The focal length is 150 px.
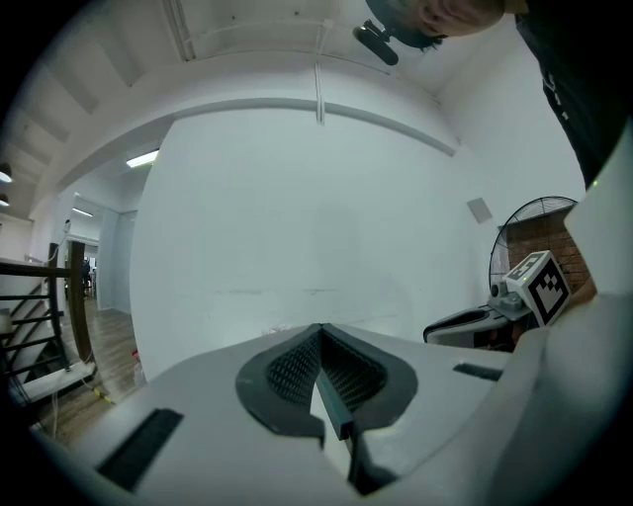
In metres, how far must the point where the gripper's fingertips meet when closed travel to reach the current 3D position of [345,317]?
0.58

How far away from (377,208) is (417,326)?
2.283 ft

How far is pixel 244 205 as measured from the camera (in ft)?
2.04

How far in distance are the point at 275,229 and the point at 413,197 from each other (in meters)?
0.83

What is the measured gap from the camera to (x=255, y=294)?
0.58m

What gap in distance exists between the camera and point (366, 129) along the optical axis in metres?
0.82

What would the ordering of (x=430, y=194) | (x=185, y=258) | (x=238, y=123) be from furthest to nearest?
(x=430, y=194) > (x=238, y=123) > (x=185, y=258)

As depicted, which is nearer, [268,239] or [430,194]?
[268,239]

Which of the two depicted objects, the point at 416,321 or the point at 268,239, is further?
the point at 416,321

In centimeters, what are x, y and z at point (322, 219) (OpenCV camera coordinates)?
(2.7, -14.4, 67.4)

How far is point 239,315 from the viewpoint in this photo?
55.7 cm

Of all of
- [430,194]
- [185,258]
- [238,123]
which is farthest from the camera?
[430,194]

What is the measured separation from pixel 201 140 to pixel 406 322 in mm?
1544

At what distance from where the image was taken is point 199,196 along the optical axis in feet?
1.93

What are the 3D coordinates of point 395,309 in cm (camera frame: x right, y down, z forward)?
(39.4, 29.6, 67.8)

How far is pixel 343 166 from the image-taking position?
2.424 feet

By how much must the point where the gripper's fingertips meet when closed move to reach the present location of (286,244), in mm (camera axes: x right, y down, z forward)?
(-139, -82, 520)

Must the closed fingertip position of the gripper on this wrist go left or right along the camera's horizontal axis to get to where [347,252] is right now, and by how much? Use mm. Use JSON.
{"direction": "right", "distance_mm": 131}

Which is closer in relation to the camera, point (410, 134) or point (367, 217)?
point (367, 217)

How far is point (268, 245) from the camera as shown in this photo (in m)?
0.62

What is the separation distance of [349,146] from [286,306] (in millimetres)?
925

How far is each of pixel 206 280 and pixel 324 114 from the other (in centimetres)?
117.5

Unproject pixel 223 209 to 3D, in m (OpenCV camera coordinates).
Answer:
(-0.427, -0.193, 0.603)

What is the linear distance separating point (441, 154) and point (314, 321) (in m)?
1.66

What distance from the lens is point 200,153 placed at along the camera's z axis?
613 millimetres

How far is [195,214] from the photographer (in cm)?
57.6

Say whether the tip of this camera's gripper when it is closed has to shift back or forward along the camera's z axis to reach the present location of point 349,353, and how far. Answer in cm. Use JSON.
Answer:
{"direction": "back", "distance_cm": 4.0}
